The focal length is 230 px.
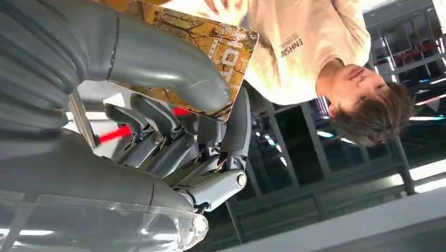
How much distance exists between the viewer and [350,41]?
2.629 feet

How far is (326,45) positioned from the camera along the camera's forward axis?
2.585ft

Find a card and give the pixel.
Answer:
(230, 43)

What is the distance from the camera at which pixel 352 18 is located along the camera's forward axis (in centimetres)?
80.1
